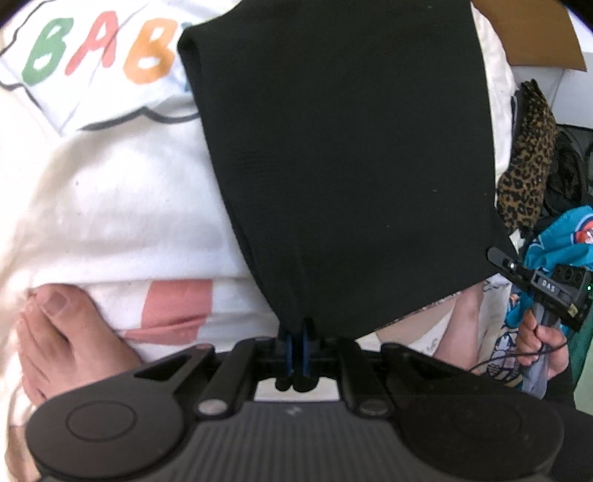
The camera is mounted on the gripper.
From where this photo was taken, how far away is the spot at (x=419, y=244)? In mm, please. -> 236 mm
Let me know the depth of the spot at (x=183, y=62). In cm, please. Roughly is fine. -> 12 cm
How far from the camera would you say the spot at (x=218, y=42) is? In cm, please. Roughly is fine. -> 12 cm
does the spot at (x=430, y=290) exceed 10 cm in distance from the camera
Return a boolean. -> True
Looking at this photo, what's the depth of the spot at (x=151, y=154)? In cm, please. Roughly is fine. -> 13 cm
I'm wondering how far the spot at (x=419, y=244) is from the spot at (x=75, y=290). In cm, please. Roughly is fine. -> 28 cm
